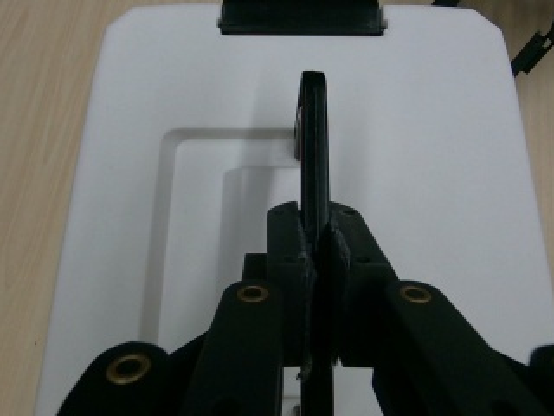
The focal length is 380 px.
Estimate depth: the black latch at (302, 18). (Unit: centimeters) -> 14.5 centimeters
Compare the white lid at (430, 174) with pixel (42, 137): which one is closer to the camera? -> the white lid at (430, 174)
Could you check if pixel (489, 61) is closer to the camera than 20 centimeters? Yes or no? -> yes
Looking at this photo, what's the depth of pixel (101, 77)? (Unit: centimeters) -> 14.7 centimeters
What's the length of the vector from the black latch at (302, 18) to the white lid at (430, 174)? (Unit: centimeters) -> 7.7 centimeters
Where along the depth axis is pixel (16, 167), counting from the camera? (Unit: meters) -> 0.303 meters
